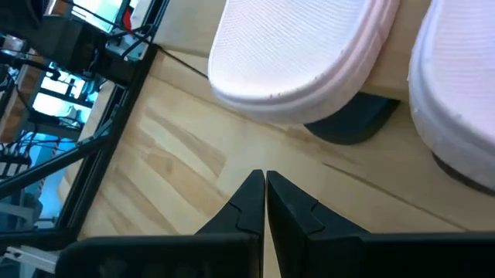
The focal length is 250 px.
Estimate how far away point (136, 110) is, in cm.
49.1
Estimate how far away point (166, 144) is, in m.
0.414
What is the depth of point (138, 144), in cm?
46.3
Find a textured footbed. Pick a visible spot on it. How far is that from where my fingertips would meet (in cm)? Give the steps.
Where the fingertips would meet: pixel (270, 181), depth ≈ 10.9 cm
Textured footbed: pixel (296, 49), depth ≈ 9.0 cm
Ahead = object depth - fingertip depth = 9.0 - 10.9 = -1.9 cm
Right of the fingertips ≈ 0.8 cm
Down from the fingertips ≈ -5.1 cm
Straight-line distance = sqrt(ahead^2 + right^2 + down^2) = sqrt((-1.9)^2 + 0.8^2 + (-5.1)^2) = 5.5 cm
